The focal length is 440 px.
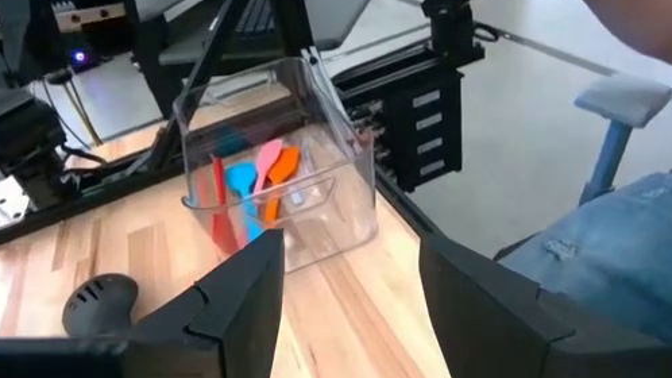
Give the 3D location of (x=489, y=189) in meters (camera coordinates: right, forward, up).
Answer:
(0.584, 1.706, -0.001)

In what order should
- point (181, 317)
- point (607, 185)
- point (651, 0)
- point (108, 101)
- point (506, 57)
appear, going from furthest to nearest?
1. point (108, 101)
2. point (506, 57)
3. point (607, 185)
4. point (651, 0)
5. point (181, 317)

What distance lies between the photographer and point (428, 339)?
339mm

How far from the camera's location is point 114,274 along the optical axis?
1.383 feet

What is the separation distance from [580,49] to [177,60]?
241.4cm

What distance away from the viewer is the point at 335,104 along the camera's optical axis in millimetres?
547

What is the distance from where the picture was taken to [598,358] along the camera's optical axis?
5.2 centimetres

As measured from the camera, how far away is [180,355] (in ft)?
0.15

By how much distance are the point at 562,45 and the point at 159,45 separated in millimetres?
2432

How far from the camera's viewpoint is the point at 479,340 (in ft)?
0.26

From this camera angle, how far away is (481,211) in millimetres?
1624

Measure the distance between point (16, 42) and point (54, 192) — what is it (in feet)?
1.13

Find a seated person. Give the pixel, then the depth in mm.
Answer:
(633, 250), 543 mm

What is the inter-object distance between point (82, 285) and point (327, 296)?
24.4 centimetres

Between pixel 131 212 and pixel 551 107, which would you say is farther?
pixel 551 107

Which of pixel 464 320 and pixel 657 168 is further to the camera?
pixel 657 168

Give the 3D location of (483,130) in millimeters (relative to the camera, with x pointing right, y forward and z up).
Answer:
(670, 2015, 269)

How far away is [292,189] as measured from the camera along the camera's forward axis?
345 millimetres
